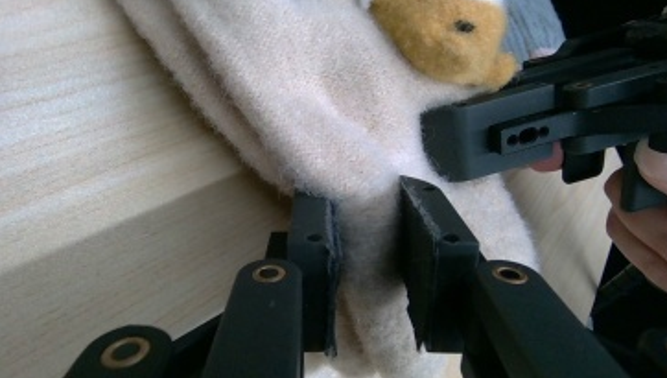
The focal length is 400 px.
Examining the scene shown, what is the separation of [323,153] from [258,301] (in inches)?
1.58

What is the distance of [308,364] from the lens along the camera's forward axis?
0.352 feet

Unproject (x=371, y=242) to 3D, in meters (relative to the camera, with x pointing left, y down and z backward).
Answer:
(-0.009, 0.013, -0.094)

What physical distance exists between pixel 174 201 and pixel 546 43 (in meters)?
0.294

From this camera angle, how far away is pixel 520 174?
0.239m

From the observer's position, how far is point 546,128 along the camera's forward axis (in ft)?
0.397

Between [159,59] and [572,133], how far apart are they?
0.392 feet

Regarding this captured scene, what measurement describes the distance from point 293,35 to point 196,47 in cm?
2.2

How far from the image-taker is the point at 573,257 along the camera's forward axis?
25.9 cm

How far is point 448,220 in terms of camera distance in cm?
8.1

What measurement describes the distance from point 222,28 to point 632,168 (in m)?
0.142

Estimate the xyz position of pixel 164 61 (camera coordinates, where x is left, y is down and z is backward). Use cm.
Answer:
(4.2, -3.2, -9.9)

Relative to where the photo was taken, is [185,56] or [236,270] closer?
[185,56]

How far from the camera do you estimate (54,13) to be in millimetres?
96

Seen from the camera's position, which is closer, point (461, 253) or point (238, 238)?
point (461, 253)

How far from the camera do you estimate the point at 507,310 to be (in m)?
0.061

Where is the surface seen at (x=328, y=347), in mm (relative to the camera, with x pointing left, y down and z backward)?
(1, 33, -84)

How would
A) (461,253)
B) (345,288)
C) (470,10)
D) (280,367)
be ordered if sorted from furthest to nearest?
(470,10)
(345,288)
(461,253)
(280,367)

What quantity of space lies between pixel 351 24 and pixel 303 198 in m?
0.057

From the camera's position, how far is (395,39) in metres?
0.125

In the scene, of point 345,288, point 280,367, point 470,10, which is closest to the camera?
point 280,367

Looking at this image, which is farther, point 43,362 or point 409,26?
point 409,26

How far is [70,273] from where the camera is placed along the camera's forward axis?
8.5cm
